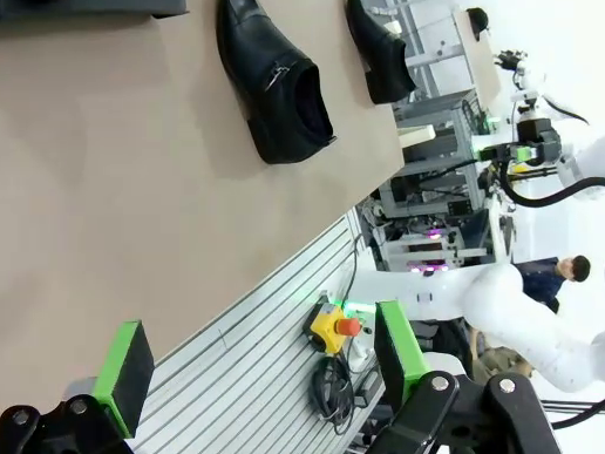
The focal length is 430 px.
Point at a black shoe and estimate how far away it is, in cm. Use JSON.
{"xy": [276, 79], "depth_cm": 52.5}
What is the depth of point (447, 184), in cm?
252.2
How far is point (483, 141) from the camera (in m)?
2.22
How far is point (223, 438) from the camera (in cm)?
65.7
